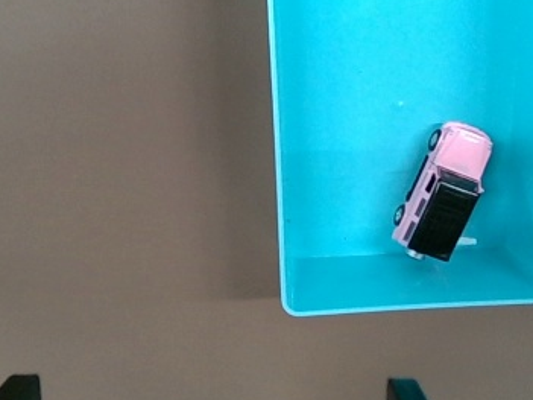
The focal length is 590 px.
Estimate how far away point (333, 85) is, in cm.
53.7
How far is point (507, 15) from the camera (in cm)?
52.3
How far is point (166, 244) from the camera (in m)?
0.570
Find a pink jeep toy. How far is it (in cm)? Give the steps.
Location: (445, 190)
Edges: (414, 254), (473, 128)
Span in the image = sqrt((473 - 414)**2 + (254 - 128)**2) = 139 px
True span ~ 12.4 cm
Distance from the camera = focal length * true span / span in the image = 590 * 12.4 / 139 = 52.6 cm
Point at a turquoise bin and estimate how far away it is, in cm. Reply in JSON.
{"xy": [418, 15], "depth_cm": 52.4}
